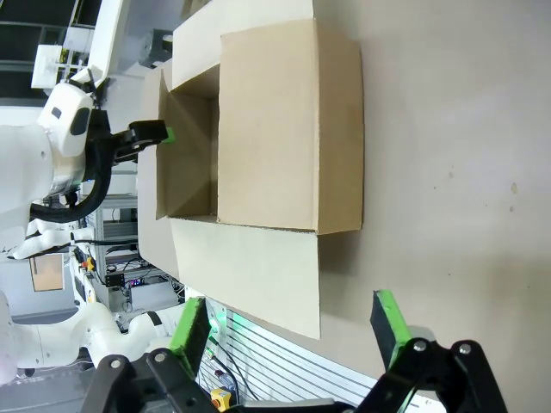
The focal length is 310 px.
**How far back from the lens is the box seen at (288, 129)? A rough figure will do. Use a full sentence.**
Along the camera's viewing axis, the box seen at (288, 129) is 0.33 meters out.

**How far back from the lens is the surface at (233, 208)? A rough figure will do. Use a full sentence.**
Along the camera's viewing axis, the surface at (233, 208) is 0.36 meters out.

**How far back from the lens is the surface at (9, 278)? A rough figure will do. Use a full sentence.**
Along the camera's viewing axis, the surface at (9, 278) is 3.58 meters out.

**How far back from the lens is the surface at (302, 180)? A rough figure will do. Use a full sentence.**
Along the camera's viewing axis, the surface at (302, 180) is 0.33 meters out.

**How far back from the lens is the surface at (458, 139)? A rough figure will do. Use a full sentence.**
Along the camera's viewing axis, the surface at (458, 139) is 0.31 meters out.

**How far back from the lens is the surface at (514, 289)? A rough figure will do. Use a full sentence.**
Along the camera's viewing axis, the surface at (514, 289) is 0.27 meters out.

